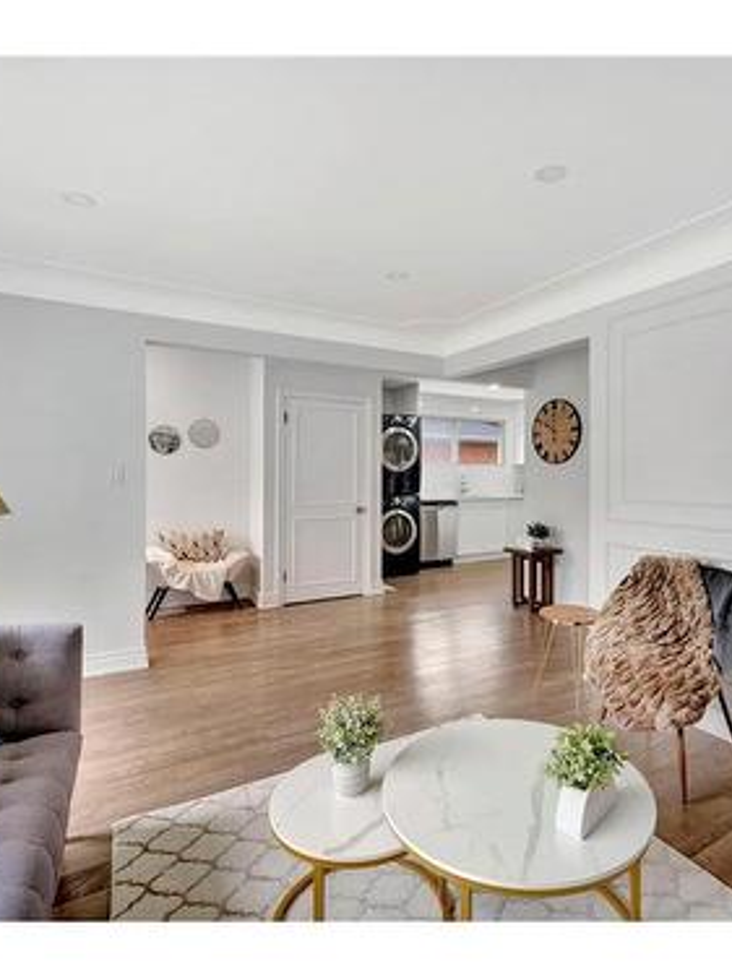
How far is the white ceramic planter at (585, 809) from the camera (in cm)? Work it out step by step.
Edges: (556, 800), (616, 799)
Real size ≈ 13.7 cm
Size in pixels = √((616 − 556)² + (800 − 799)²) = 60 px
Focal length ≈ 550 px
Depth = focal length × real size ÷ size in pixels = 550 × 13.7 ÷ 60 = 125.6 cm
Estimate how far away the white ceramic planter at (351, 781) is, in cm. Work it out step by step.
Edges: (333, 777), (370, 777)
Real size ≈ 9.8 cm
Size in pixels = 370 − 333 = 37 px
Depth = focal length × real size ÷ size in pixels = 550 × 9.8 ÷ 37 = 145.7 cm
